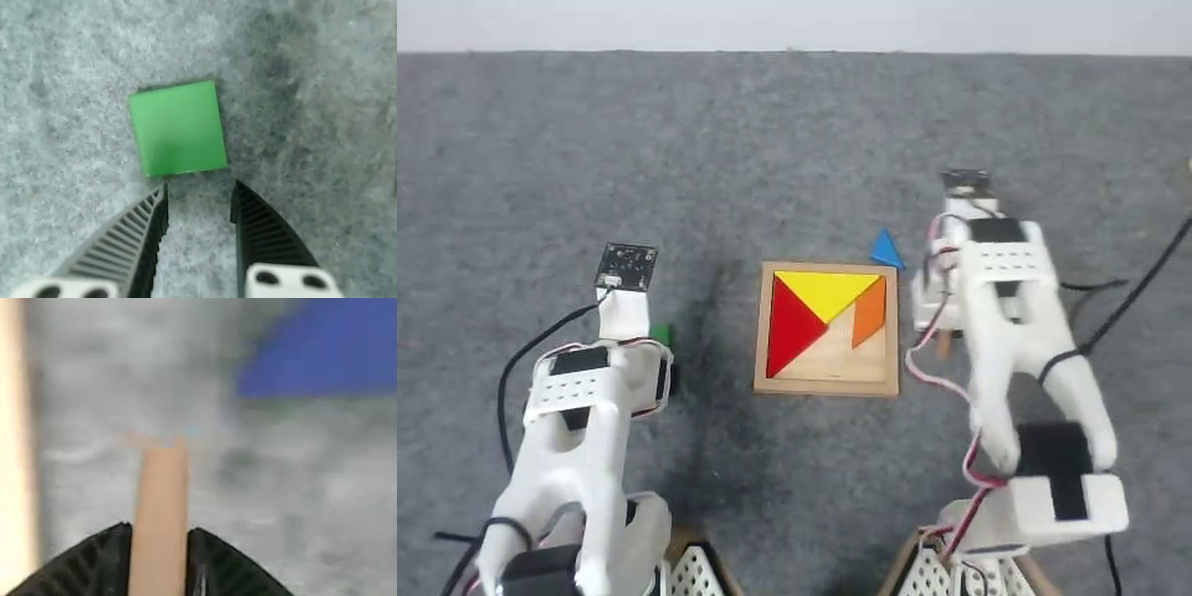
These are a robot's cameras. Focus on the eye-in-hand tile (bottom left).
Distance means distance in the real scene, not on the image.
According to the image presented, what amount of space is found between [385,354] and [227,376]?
0.035m

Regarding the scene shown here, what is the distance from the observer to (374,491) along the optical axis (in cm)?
15.4

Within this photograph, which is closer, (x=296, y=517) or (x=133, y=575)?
(x=133, y=575)

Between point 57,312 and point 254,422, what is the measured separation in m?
0.052

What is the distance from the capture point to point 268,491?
0.508 ft

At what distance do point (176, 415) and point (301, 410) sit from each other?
0.030m

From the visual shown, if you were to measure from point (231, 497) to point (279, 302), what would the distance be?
0.050 m

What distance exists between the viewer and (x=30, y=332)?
0.139m

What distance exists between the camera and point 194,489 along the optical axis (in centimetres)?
15.4

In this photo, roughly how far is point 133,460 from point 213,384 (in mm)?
28

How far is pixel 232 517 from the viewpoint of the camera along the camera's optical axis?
0.518 ft

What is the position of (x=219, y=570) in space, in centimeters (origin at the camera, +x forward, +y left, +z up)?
(11.3, -0.4, -2.3)

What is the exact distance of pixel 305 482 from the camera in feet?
0.504

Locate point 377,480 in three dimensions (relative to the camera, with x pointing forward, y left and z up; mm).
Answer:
(153, -44, -8)

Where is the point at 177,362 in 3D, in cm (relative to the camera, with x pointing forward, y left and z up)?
(14.1, 0.5, 1.9)

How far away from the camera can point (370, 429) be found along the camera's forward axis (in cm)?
14.7

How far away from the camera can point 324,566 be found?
0.536ft

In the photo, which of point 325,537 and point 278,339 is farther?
point 325,537

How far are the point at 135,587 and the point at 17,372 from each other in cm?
5.7

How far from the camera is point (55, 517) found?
0.159m

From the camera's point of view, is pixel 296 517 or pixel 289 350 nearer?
pixel 289 350
